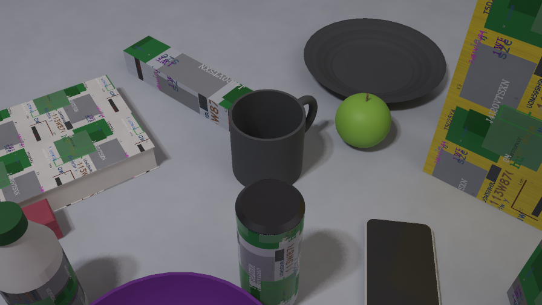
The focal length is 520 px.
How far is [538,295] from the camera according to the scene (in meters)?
0.43

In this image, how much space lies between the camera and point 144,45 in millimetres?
700

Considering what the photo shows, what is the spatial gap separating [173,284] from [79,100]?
289 millimetres

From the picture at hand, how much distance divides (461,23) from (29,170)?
2.111 ft

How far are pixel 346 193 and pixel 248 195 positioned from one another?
20.2 cm

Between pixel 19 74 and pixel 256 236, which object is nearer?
pixel 256 236

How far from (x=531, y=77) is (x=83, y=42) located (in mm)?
598

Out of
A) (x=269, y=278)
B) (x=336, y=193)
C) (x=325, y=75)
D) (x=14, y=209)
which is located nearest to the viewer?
(x=14, y=209)

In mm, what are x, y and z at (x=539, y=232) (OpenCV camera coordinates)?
(276, 82, 539)

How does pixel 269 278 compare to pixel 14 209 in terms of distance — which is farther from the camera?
pixel 269 278

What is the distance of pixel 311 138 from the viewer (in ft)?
2.07

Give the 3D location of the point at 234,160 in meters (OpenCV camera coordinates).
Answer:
(-0.040, 0.008, 0.567)

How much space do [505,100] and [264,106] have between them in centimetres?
24.5

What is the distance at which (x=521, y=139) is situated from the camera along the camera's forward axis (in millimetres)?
492

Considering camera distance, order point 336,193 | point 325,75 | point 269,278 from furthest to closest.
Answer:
point 325,75 → point 336,193 → point 269,278

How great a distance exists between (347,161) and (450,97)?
0.469 feet

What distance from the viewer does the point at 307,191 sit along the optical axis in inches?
22.59

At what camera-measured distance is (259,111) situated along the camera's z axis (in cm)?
58.8

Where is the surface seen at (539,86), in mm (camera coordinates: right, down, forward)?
(231, -56, 450)

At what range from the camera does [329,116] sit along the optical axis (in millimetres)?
659

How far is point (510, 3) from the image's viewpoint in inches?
16.71

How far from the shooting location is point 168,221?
0.54m

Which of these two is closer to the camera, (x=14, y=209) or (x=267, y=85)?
(x=14, y=209)
